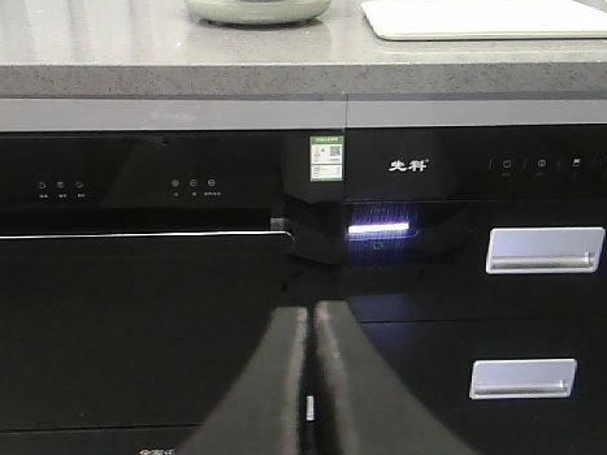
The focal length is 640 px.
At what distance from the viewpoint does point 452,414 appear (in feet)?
3.55

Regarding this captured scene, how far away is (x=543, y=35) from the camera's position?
90.5 centimetres

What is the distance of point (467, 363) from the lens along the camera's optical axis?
1031mm

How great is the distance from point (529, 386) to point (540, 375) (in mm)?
27

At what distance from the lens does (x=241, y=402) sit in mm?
84

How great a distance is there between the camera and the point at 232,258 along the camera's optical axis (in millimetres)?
912

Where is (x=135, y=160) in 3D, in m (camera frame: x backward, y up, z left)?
(-0.847, 0.089, 0.222)

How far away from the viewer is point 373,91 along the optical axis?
80.3 cm

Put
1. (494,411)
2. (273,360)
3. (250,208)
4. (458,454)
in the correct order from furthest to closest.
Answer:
(494,411) → (250,208) → (273,360) → (458,454)

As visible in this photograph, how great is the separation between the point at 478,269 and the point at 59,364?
64.2 cm

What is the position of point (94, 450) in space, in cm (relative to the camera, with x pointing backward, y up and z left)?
(-108.2, -36.2, 34.1)

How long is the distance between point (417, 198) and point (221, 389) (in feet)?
1.42

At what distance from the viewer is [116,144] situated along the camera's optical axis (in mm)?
836

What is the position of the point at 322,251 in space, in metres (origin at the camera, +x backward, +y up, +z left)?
(-0.924, -0.034, -0.028)

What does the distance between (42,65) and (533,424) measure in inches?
36.72

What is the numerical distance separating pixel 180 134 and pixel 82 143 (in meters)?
0.13

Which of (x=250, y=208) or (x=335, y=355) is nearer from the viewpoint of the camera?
(x=335, y=355)

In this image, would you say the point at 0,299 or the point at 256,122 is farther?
the point at 0,299

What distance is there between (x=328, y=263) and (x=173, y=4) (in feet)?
1.91

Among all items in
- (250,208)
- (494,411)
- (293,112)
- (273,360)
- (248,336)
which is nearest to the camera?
(273,360)

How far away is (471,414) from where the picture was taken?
108.2 cm

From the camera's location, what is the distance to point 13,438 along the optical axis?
3.476 ft

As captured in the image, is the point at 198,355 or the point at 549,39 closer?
the point at 549,39
